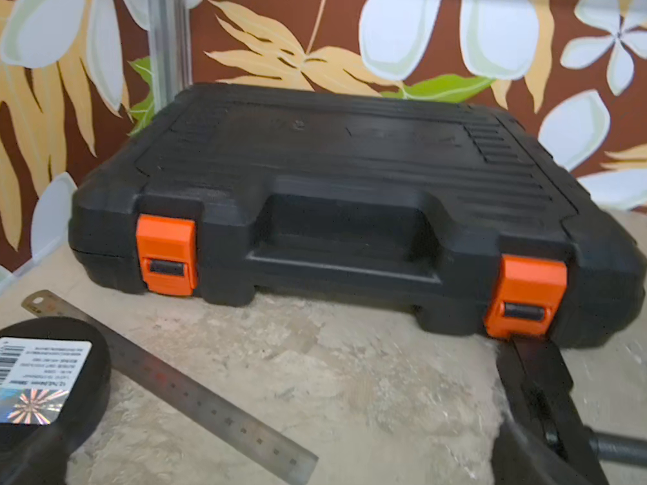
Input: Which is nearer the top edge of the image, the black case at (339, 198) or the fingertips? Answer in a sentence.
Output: The black case at (339, 198) is nearer the top of the image than the fingertips.
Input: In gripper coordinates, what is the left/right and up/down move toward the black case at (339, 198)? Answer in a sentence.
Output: You'd move 3.7 cm right and 4.1 cm down.
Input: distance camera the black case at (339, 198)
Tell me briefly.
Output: 29.2 cm.
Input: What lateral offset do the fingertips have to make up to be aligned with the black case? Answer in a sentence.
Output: It comes to 3.7 cm right.
